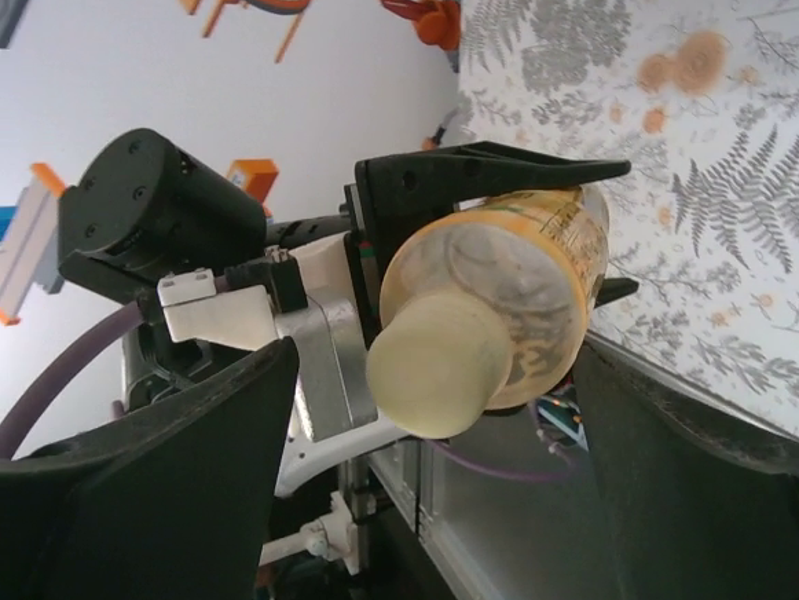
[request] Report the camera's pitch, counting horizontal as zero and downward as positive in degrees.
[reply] 23°
